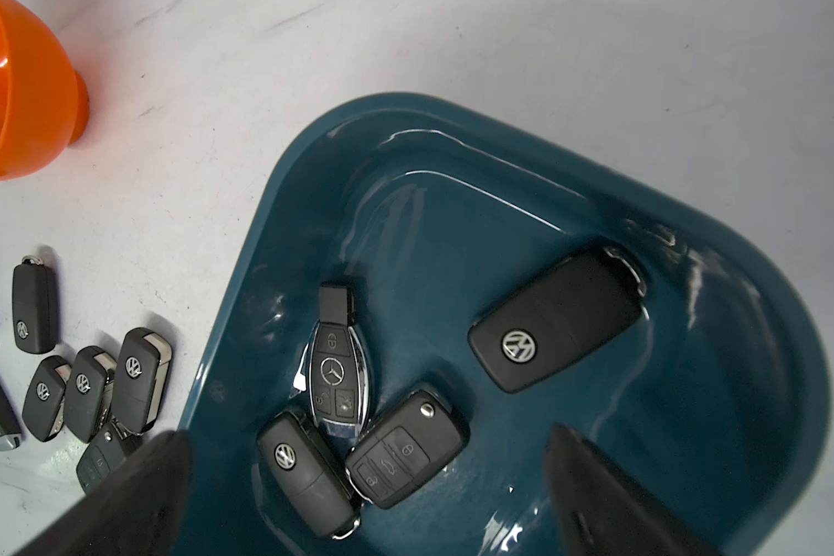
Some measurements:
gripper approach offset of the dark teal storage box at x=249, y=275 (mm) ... 59
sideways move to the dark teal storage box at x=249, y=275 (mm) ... left: 45
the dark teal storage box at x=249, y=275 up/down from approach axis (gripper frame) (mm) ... up: 13
